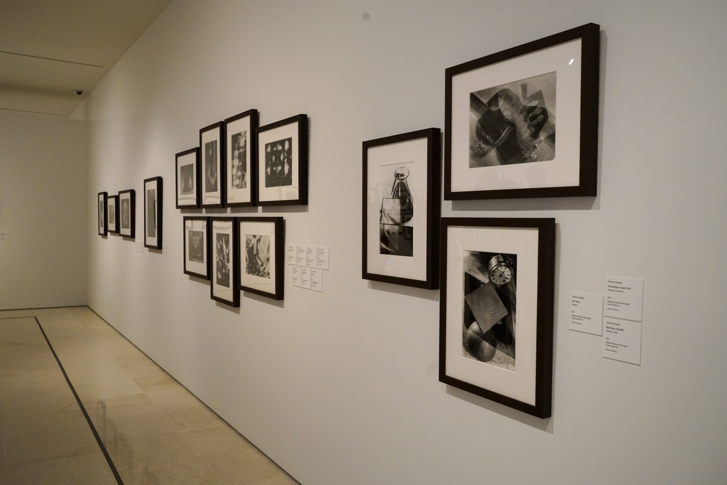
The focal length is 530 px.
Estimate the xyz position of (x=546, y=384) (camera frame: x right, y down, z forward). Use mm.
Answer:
(559, 435, 1606)

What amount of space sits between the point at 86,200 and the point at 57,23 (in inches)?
179

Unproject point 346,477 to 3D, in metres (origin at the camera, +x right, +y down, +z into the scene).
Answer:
(-0.08, 1.14, 2.56)

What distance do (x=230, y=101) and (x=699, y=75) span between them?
3145 mm

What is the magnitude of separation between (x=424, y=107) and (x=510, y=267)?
771 mm

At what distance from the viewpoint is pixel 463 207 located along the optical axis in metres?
1.91

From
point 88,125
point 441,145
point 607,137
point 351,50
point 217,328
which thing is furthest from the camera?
point 88,125

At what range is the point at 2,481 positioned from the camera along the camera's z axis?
3027mm

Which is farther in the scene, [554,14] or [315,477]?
[315,477]

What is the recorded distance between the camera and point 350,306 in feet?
8.39

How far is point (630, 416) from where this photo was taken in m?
1.41

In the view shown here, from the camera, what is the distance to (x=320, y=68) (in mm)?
2764

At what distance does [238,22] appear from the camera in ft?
12.0

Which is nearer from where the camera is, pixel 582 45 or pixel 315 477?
pixel 582 45

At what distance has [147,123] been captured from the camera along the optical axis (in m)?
5.70

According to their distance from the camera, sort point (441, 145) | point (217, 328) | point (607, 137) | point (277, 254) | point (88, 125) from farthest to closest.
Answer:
point (88, 125), point (217, 328), point (277, 254), point (441, 145), point (607, 137)

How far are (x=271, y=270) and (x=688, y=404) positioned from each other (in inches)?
92.3

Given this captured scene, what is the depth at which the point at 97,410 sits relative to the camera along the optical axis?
4.18m

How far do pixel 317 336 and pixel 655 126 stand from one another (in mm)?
1947

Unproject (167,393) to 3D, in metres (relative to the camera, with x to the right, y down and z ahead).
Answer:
(-1.71, 1.32, 4.59)

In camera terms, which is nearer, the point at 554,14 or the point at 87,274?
the point at 554,14

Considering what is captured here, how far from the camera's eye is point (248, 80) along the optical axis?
3.53 metres

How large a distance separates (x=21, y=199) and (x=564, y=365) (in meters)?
9.92
